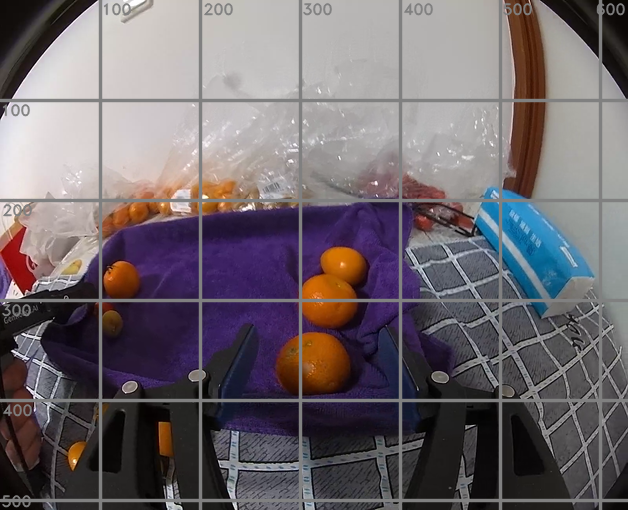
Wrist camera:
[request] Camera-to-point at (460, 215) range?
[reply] 29.0 centimeters.
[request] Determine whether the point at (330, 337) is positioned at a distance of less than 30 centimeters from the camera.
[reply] Yes.
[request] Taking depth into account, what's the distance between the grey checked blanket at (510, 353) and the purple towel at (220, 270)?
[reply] 26.7 centimeters.
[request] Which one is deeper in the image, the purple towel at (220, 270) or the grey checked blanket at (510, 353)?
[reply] The purple towel.
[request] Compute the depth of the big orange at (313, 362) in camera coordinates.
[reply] 11.7 centimeters.
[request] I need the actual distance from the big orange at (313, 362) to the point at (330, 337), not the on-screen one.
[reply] 1.9 centimeters.
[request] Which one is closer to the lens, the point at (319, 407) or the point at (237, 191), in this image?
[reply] The point at (319, 407).
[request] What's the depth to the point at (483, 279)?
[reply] 19.3 centimeters.
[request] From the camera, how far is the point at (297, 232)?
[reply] 26.1 centimeters.
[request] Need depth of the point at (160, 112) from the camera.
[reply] 31.2 centimeters.
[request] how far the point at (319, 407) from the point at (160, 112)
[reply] 51.3 centimeters.
